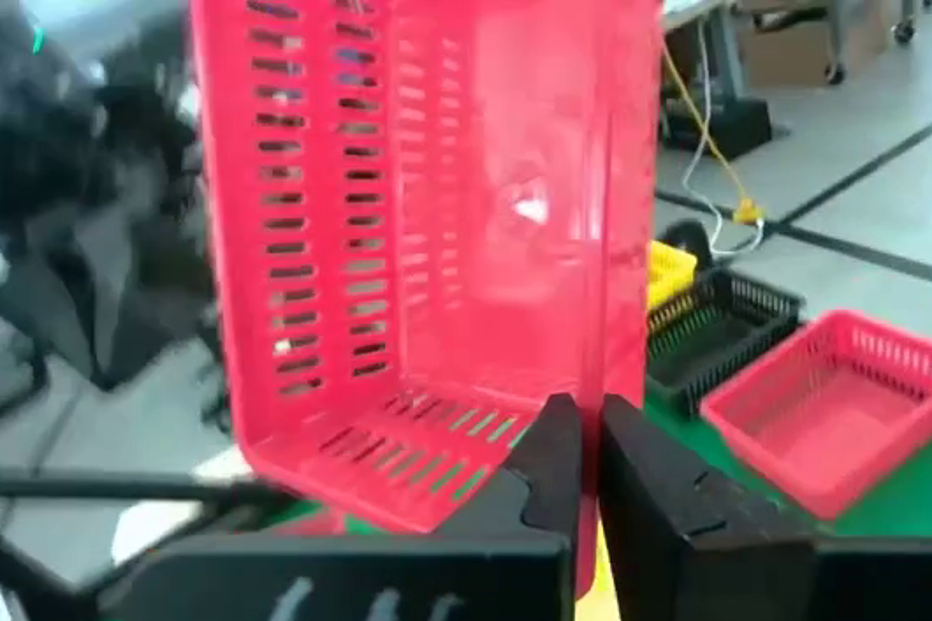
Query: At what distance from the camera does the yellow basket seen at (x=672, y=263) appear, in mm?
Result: Estimated at 595 millimetres.
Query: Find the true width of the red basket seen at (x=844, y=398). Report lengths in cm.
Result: I'd put it at 14 centimetres.
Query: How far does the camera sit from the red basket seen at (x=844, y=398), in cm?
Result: Its depth is about 44 centimetres.
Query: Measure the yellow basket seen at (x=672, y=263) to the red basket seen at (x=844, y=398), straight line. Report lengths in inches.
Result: 9 inches
